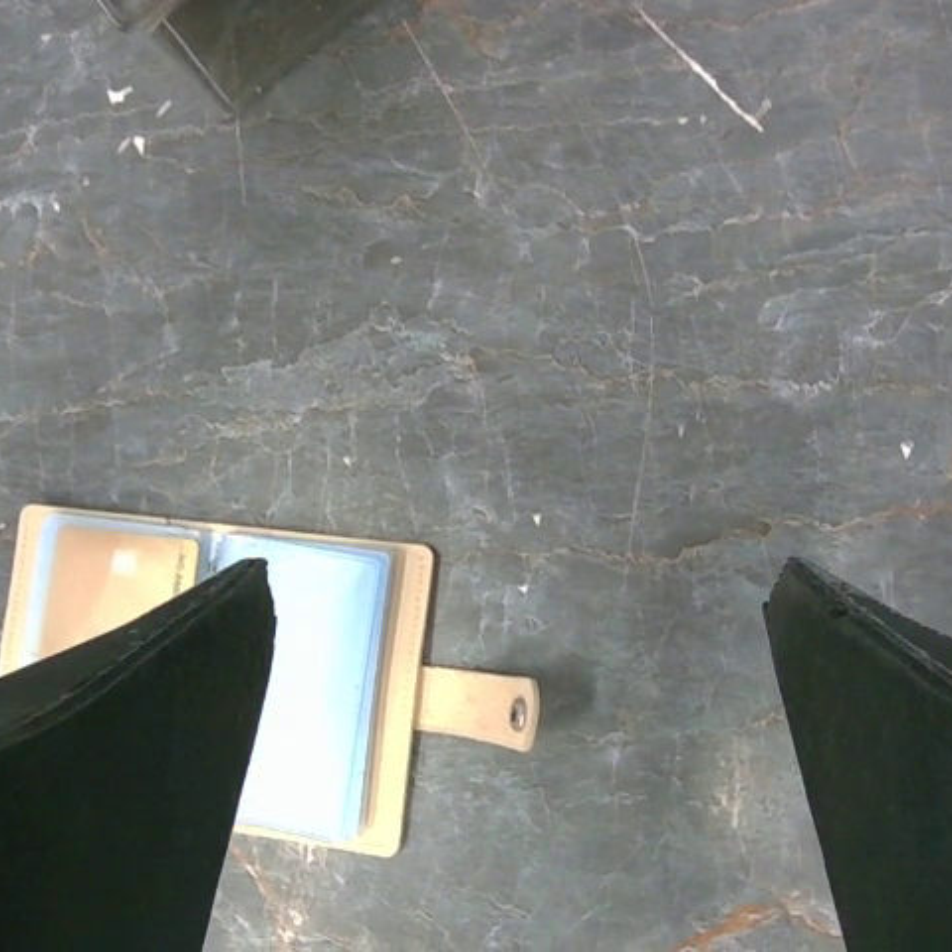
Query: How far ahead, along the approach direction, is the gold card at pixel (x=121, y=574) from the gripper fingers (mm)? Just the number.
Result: 85
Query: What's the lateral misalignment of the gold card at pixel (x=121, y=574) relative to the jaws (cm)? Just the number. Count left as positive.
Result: 14.4
